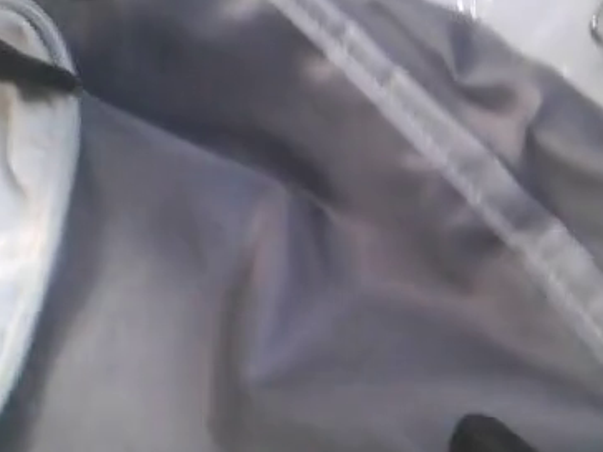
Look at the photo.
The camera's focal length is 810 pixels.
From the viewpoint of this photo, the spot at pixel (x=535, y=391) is 235 mm away.
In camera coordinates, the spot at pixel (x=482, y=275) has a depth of 253 mm.
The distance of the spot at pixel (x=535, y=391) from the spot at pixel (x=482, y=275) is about 38 mm.
